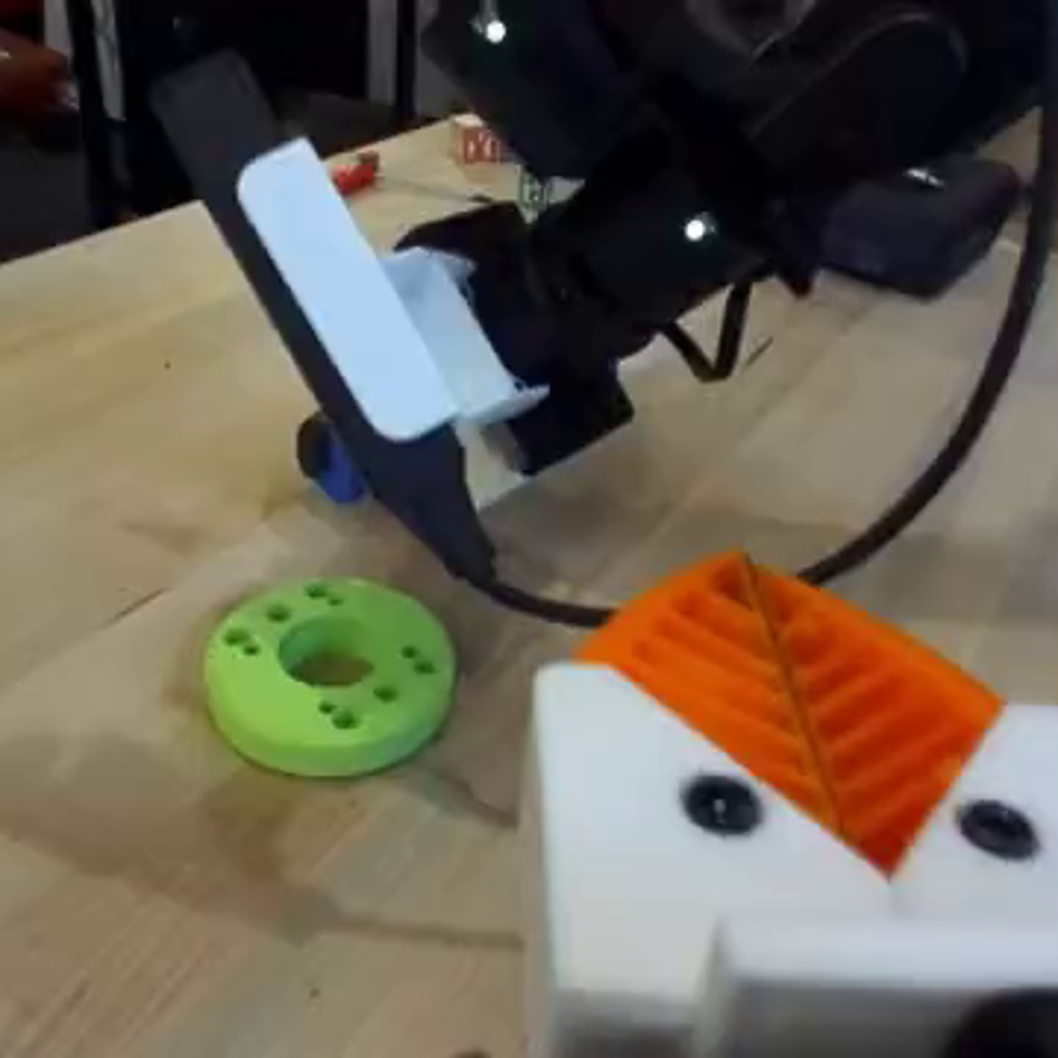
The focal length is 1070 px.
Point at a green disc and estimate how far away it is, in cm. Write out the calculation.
Pixel: (330, 665)
Opposite edges: (207, 677), (454, 677)
Size in pixels = 454 − 207 = 247 px
Actual size ≈ 8.6 cm
Depth = focal length × actual size ÷ size in pixels = 1070 × 8.6 ÷ 247 = 37.3 cm
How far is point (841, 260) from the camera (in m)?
0.761
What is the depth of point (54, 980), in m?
0.298
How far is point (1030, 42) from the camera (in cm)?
30.0
